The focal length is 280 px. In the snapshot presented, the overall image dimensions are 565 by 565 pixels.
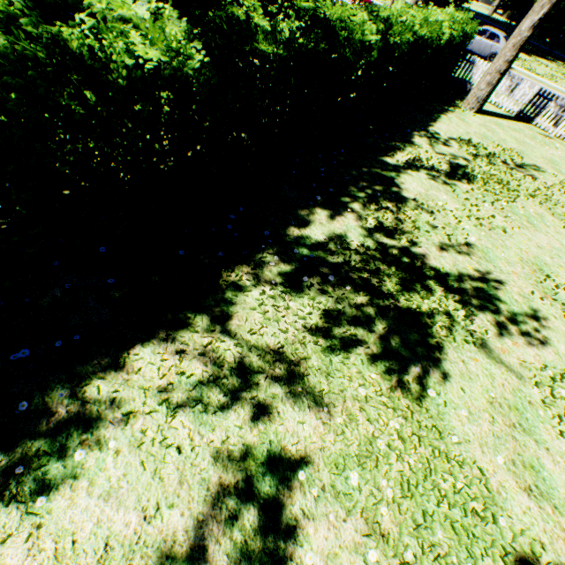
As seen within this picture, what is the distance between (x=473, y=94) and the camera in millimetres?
11992

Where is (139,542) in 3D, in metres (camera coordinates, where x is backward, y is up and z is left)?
(-2.35, -2.16, 1.19)

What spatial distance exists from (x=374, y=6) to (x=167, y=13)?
6.86 meters

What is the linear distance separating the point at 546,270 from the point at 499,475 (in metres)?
5.12

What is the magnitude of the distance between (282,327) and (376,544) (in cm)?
239

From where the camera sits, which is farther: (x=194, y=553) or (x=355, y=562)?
(x=355, y=562)

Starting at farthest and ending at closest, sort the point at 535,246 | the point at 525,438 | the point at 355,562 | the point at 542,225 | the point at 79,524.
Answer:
the point at 542,225 → the point at 535,246 → the point at 525,438 → the point at 355,562 → the point at 79,524

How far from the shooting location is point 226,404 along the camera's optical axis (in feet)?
10.2

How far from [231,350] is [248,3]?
4977 millimetres

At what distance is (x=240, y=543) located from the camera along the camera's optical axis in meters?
2.49

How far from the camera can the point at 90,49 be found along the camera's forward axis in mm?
2389

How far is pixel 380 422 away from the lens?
342 centimetres

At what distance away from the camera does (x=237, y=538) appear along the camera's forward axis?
251 centimetres

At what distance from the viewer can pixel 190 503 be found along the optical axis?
257 centimetres

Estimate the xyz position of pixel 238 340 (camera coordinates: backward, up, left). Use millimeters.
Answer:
(-3600, -737, 557)

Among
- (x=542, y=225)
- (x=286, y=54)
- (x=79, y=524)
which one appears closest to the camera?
(x=79, y=524)

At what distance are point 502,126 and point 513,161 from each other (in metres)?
3.60

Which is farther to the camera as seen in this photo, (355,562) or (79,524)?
(355,562)

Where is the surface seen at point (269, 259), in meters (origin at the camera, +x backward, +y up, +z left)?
(-4.52, 0.36, 0.20)

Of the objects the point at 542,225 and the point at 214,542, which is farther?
the point at 542,225

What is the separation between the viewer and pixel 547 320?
5.30 metres

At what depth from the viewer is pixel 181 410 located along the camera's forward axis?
298cm

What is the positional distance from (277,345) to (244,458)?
130 cm
